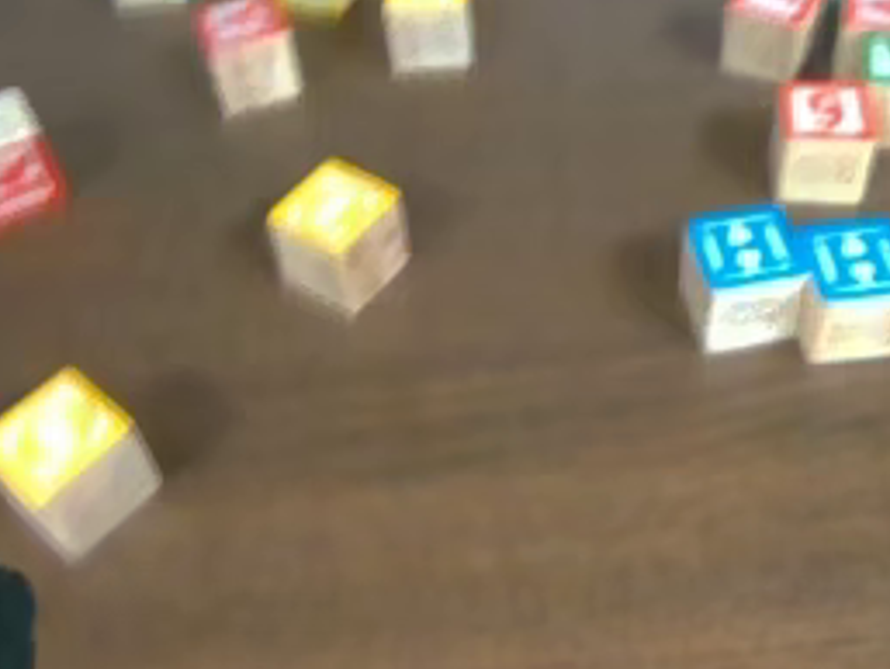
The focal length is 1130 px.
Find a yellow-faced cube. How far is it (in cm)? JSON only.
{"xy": [67, 459], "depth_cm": 29.0}
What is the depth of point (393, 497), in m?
0.317
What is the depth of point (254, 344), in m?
0.355
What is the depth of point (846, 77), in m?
0.431
